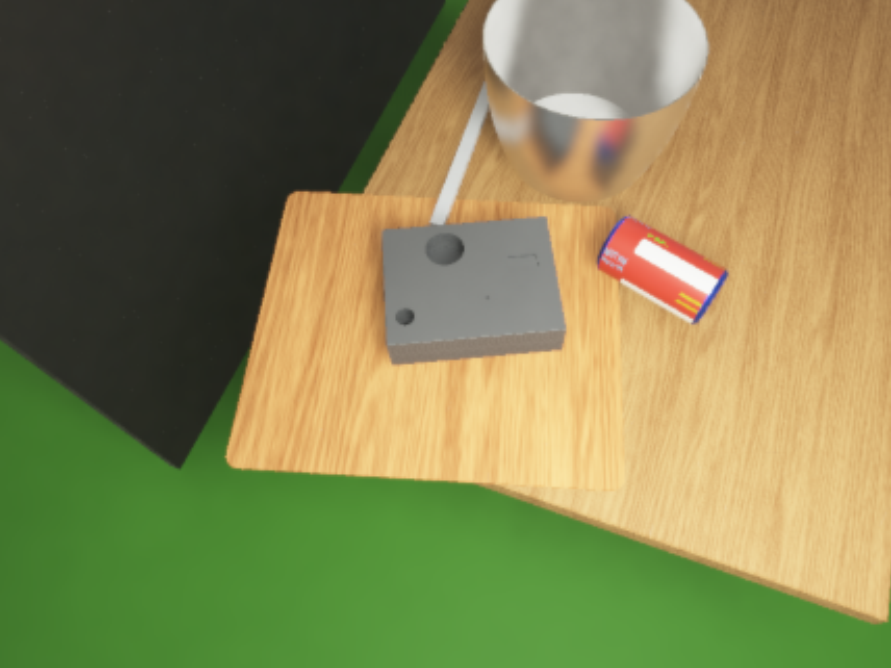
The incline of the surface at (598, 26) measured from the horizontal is 81°.
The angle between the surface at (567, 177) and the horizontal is 77°.
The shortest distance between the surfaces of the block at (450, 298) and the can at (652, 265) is 5 centimetres.
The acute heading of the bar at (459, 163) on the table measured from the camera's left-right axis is 73°.
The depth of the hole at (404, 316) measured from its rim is 3 centimetres.
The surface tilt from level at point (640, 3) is 87°.
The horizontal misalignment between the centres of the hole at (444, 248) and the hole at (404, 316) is 9 centimetres.
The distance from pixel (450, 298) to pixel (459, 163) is 21 centimetres.
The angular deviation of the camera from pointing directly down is 27°.
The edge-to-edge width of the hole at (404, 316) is 2 centimetres.
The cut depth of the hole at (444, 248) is 3 centimetres.
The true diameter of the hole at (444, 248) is 4 centimetres.
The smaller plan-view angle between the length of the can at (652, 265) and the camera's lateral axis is 37°.
